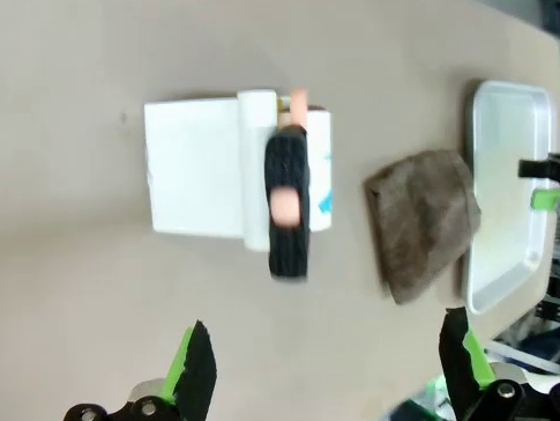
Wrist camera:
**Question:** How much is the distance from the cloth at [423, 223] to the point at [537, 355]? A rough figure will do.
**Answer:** I get 198 centimeters.

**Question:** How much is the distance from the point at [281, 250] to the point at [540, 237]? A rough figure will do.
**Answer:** I get 72 centimeters.

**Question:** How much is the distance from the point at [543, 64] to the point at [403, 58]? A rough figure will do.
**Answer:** I get 45 centimeters.

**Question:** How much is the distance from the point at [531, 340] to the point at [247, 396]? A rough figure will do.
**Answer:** I get 229 centimeters.

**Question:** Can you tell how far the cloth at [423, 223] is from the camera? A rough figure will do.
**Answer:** Roughly 49 centimeters from the viewpoint.

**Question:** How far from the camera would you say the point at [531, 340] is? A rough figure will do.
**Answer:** The camera is 205 centimeters from the point at [531, 340].

